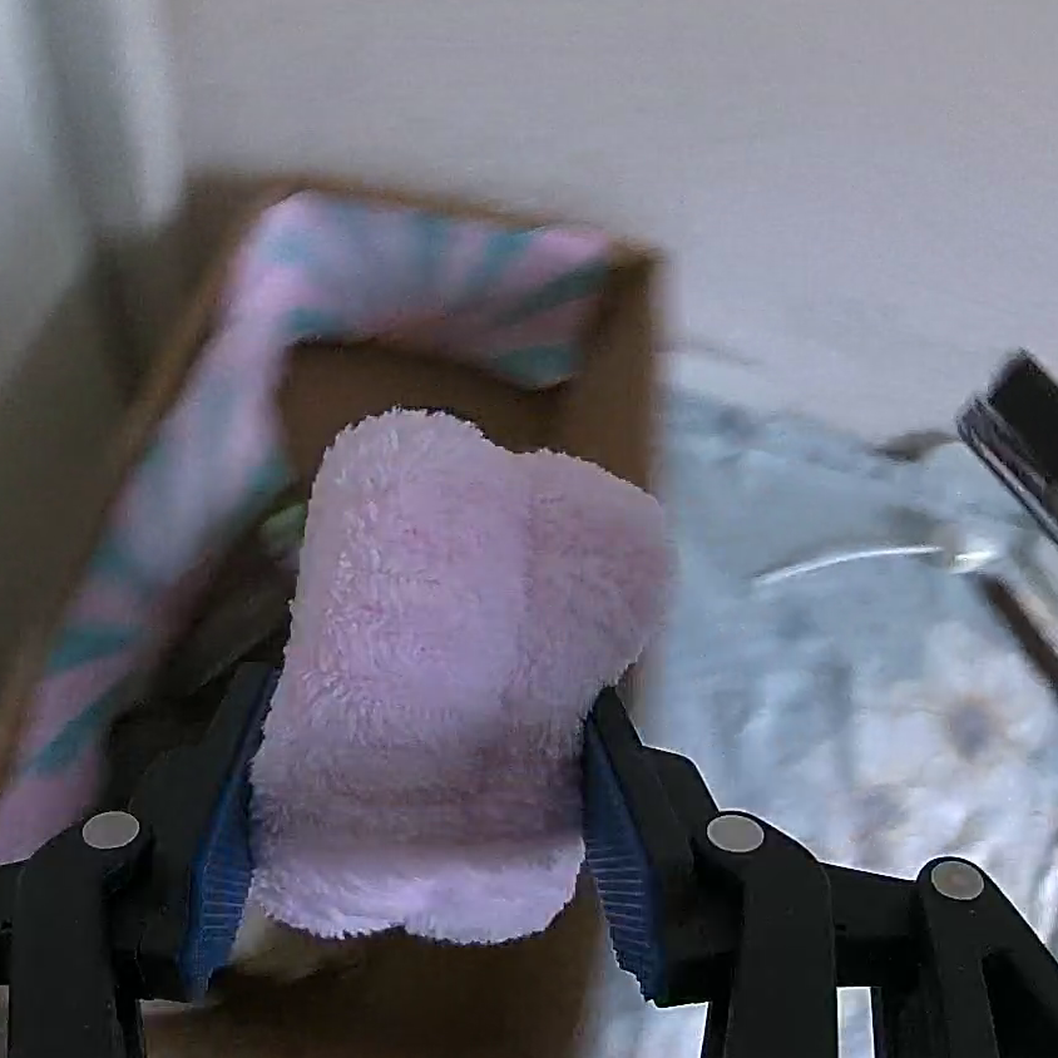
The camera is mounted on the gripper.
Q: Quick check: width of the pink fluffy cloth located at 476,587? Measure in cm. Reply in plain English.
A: The width of the pink fluffy cloth located at 476,587 is 4.3 cm.
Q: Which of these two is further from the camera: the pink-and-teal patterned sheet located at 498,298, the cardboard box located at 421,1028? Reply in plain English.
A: Between the cardboard box located at 421,1028 and the pink-and-teal patterned sheet located at 498,298, the one that lies farther from the camera is the pink-and-teal patterned sheet.
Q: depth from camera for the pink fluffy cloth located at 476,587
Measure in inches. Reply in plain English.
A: The camera sees the pink fluffy cloth located at 476,587 at a depth of 4.2 in.
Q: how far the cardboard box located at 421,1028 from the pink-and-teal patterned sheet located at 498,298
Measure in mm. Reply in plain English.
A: From the cardboard box located at 421,1028 to the pink-and-teal patterned sheet located at 498,298 it is 306 mm.
